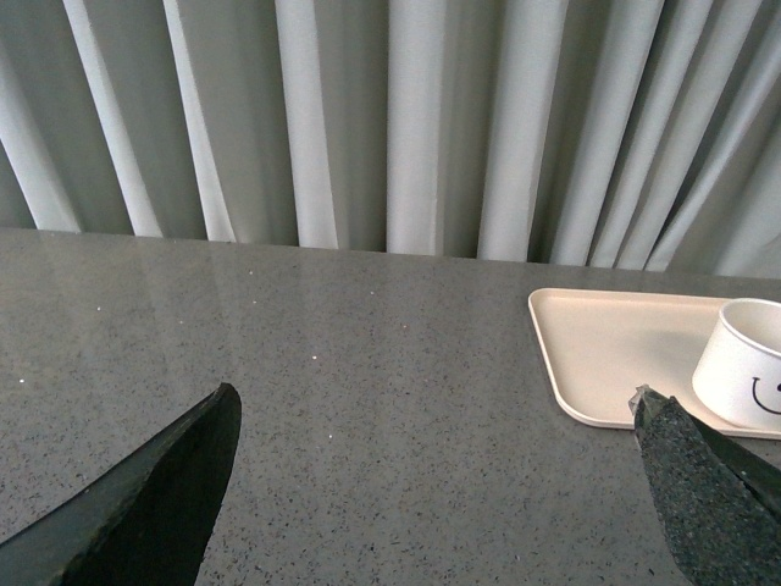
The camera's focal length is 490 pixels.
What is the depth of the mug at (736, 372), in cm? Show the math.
True span ~ 11.0 cm
Edge pixels: (736, 299), (736, 425)
Span in pixels = 425 - 299 = 126 px
Distance from the camera = focal length * true span / span in pixels = 490 * 11.0 / 126 = 42.8 cm
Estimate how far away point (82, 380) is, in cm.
45.7
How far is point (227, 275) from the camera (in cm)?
63.6
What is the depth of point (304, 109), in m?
0.591
